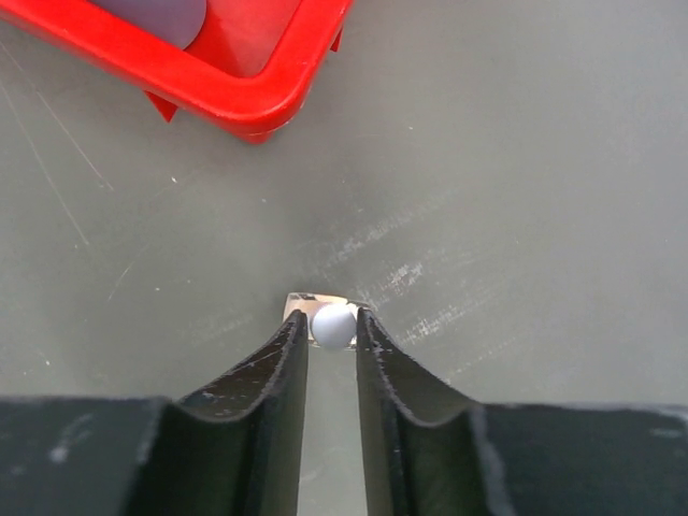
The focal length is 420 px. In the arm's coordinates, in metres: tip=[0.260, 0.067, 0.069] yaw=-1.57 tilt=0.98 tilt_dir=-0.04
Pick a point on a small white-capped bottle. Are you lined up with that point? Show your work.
Small white-capped bottle: pixel (333, 327)
Spot straight below the gripper: (333, 318)
Gap right in the image ≈ 0.000 m
Gap up in the image ≈ -0.003 m
Image right, in the arm's axes = (cos(yaw), sin(yaw)) = (cos(-1.57), sin(-1.57)) = (0.001, -1.000)
Image up, in the arm's axes = (-sin(yaw), cos(yaw)) = (1.000, 0.001)
Move = gap right × image right + gap up × image up = 0.000 × (0.001, -1.000) + (-0.003) × (1.000, 0.001) = (-0.003, 0.000) m
Target = tip + move = (0.260, 0.067) + (-0.003, 0.000) = (0.257, 0.067) m
Length of the move = √((-0.003)² + 0.000²) = 0.003 m
Lined up (within 0.02 m)? 0.003 < 0.02, so yes
